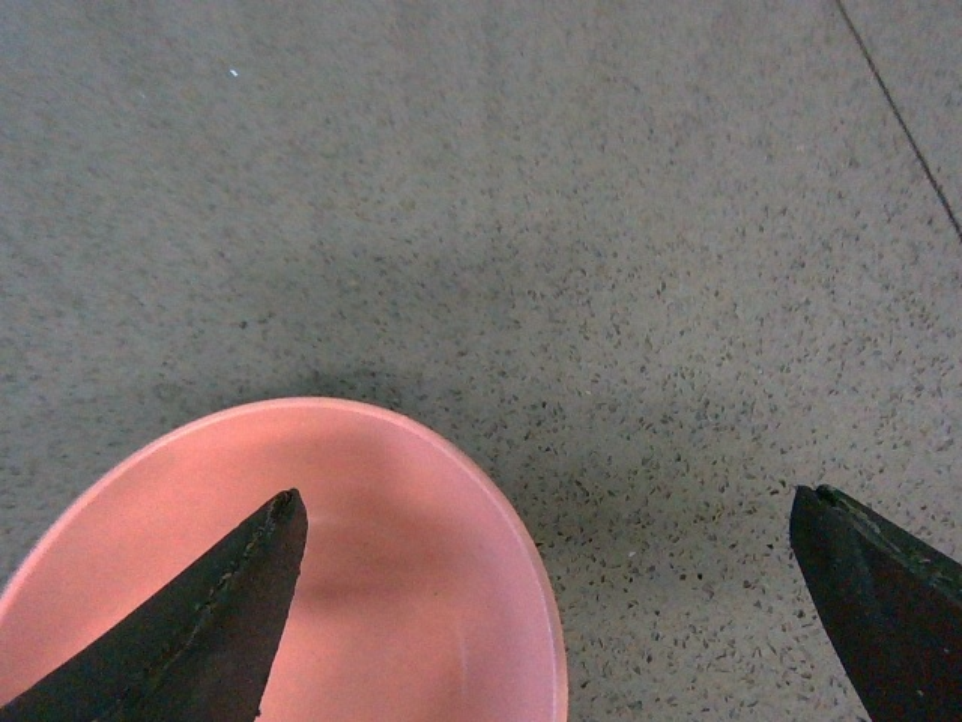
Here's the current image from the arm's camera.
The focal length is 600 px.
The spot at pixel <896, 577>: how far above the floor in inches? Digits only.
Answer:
5.0
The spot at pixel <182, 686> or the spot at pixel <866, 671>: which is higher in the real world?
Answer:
spot at pixel <182, 686>
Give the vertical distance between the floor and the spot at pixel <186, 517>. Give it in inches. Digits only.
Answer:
1.4
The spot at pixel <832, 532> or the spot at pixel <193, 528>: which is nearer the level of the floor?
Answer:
spot at pixel <193, 528>
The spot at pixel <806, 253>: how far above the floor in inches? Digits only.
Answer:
0.0
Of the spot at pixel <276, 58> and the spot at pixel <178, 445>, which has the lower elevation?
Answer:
spot at pixel <276, 58>
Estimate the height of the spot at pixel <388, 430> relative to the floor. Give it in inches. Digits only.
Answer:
2.2
